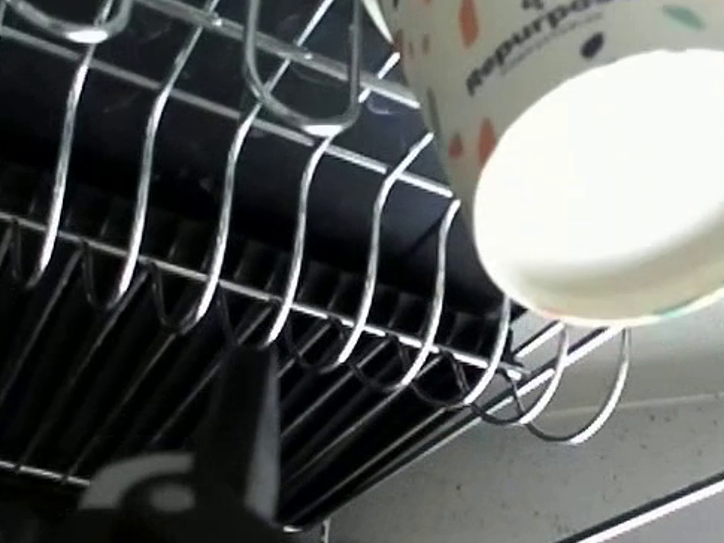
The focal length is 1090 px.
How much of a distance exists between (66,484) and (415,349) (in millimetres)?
250

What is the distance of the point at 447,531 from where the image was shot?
0.685 m

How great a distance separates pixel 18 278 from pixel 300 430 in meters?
0.155

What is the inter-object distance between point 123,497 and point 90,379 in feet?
1.298

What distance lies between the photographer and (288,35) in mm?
306

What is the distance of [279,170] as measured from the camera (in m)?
0.366

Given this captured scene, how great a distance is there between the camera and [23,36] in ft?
1.012

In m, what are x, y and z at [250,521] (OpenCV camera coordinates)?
(-0.011, 0.025, 0.111)

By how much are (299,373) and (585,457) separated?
264mm

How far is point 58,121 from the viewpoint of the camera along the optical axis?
359 mm

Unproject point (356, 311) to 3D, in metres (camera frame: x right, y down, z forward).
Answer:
(-0.002, 0.015, 0.420)

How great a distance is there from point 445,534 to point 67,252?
364 mm

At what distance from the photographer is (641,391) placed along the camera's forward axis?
0.655 m

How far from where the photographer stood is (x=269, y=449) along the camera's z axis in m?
0.148

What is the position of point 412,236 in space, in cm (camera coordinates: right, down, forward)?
(1.9, -1.3, 40.1)

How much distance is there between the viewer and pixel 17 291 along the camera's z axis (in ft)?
1.431

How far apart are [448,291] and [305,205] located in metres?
0.098

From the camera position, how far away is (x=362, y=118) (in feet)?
1.116
